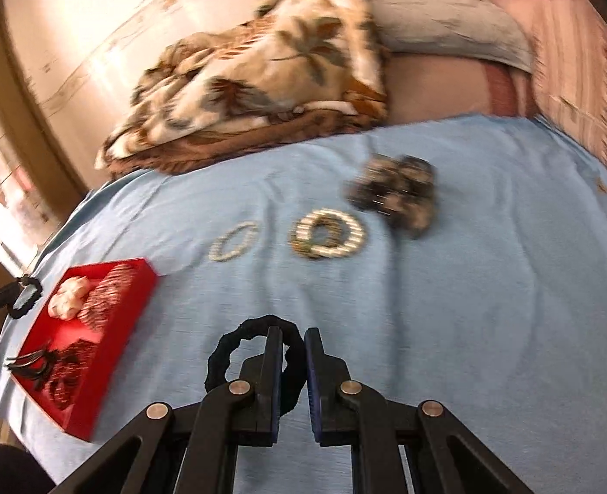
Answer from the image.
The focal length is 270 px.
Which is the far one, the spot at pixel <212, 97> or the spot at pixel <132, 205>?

The spot at pixel <132, 205>.

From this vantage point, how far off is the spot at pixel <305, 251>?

26.8 cm.

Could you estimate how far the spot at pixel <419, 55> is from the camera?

39.9 cm.

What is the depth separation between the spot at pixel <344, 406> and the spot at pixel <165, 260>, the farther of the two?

26.1 cm.

